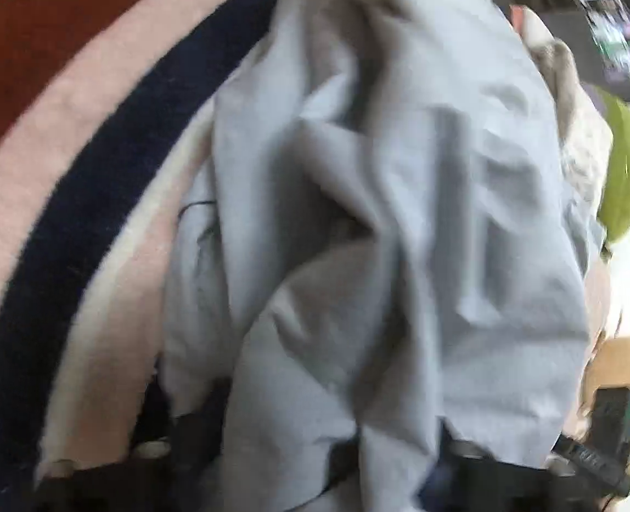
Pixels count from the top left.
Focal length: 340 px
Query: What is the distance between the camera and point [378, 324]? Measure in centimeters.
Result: roughly 8.2 centimeters
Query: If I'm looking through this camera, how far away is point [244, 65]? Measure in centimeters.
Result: roughly 16.5 centimeters
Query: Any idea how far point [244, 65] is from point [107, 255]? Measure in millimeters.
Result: roughly 124 millimeters
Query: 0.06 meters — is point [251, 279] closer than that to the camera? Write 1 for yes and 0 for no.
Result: 0
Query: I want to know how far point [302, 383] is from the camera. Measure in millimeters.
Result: roughly 82 millimeters
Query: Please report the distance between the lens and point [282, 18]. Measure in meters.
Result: roughly 0.141 meters
